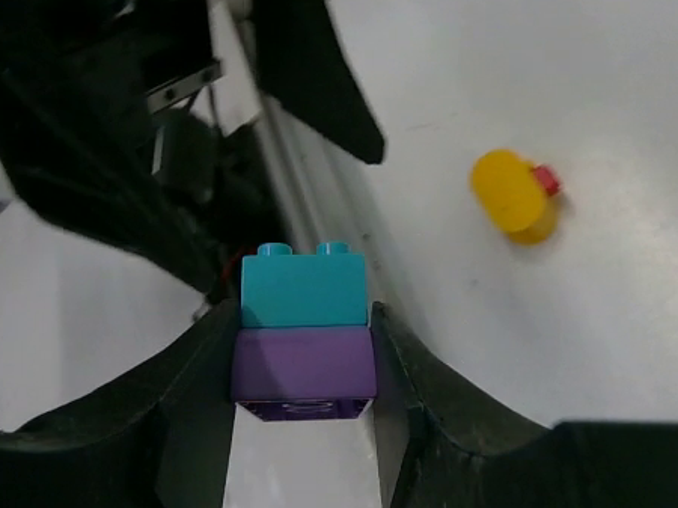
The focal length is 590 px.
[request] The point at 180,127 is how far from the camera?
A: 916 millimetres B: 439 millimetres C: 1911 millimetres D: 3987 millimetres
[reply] B: 439 millimetres
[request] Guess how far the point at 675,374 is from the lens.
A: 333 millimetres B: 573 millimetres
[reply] A: 333 millimetres
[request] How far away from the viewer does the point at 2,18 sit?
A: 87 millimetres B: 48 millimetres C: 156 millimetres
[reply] C: 156 millimetres
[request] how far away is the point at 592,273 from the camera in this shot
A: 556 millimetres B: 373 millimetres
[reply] B: 373 millimetres
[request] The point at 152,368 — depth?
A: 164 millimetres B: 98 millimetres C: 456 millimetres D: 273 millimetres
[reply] B: 98 millimetres
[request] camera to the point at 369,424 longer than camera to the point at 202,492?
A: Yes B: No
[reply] A: Yes
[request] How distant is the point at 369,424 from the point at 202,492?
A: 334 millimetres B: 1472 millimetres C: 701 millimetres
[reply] A: 334 millimetres
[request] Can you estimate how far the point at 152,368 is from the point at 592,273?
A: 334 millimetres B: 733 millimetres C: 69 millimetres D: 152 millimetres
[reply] A: 334 millimetres
